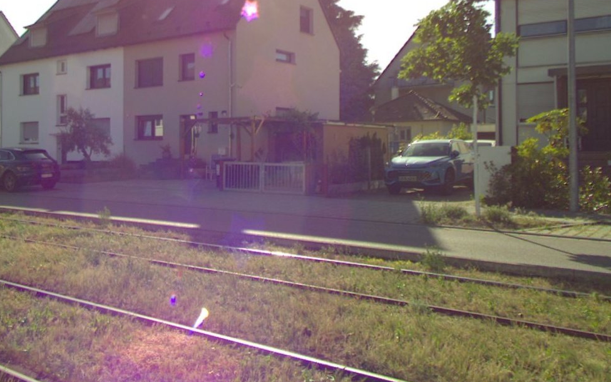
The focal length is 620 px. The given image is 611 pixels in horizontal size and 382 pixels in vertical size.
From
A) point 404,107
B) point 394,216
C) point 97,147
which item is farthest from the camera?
point 404,107

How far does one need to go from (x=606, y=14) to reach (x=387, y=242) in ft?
46.8

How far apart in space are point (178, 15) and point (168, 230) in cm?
2146

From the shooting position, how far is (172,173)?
26553 mm

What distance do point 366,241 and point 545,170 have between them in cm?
723

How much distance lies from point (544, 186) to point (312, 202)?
5.40 metres

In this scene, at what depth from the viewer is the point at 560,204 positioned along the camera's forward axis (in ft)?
51.2

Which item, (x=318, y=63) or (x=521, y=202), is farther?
(x=318, y=63)

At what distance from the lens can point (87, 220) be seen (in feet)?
39.0

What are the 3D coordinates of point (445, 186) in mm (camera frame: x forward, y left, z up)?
(19391, -3970, 166)

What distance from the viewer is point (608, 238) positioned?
11.5 metres

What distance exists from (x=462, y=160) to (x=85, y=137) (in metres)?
15.3

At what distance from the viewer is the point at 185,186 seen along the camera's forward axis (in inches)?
883

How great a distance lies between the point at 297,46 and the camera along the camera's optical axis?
104ft

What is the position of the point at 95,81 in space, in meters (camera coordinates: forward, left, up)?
(32.81, 11.55, 5.83)

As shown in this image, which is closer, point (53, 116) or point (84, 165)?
point (84, 165)

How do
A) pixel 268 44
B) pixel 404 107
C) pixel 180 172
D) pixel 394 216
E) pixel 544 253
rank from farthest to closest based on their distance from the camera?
1. pixel 404 107
2. pixel 268 44
3. pixel 180 172
4. pixel 394 216
5. pixel 544 253

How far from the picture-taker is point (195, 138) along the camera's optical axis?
28.5m

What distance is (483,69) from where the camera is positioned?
1278cm

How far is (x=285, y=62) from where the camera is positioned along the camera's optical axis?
3094 cm

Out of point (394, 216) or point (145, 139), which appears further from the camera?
point (145, 139)

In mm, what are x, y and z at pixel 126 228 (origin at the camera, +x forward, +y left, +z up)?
(10714, 3130, -655)

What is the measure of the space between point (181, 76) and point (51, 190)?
943 centimetres
